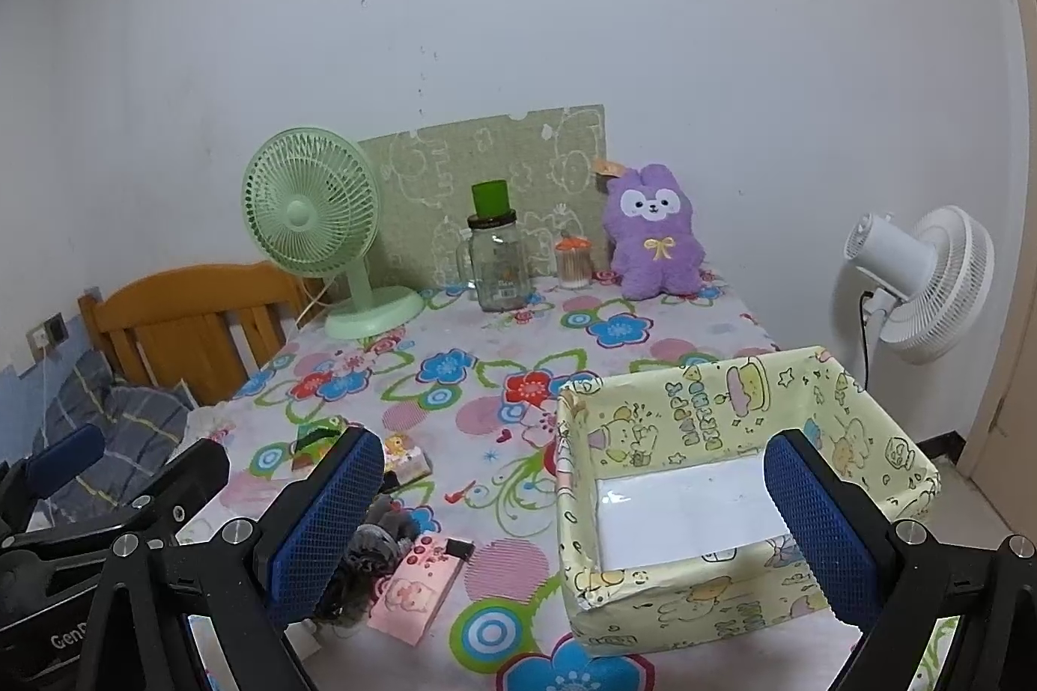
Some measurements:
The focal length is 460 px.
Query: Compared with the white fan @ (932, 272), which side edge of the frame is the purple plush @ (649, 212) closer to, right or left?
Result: Left.
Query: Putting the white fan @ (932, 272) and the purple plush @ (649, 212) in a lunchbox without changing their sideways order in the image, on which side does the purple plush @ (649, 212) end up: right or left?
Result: Left.
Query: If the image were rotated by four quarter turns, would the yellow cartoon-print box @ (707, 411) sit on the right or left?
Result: Right.
